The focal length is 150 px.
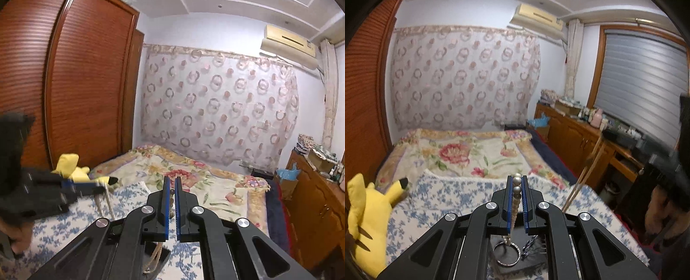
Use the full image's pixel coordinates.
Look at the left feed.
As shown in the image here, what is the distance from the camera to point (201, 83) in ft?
6.077

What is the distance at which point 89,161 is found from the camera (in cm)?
102.9

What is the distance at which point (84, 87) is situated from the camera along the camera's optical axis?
820 millimetres

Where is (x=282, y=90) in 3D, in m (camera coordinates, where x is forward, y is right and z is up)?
(1.427, 1.455, 0.674)

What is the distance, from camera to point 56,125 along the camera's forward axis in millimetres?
683

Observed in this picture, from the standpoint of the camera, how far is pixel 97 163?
3.652 ft

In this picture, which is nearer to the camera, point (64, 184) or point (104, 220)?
point (104, 220)

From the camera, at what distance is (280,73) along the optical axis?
138.5 cm

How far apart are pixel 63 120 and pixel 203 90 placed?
1.685 metres

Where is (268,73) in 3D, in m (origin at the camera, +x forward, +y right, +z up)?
(1.464, 1.267, 0.886)

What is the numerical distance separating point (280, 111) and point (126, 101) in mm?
1868

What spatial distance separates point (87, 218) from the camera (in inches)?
13.13

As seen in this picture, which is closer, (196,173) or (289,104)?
(196,173)

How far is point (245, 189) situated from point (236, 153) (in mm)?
945

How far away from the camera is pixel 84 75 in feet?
2.572

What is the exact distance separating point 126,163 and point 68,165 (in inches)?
23.55

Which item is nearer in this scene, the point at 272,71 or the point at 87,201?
the point at 87,201
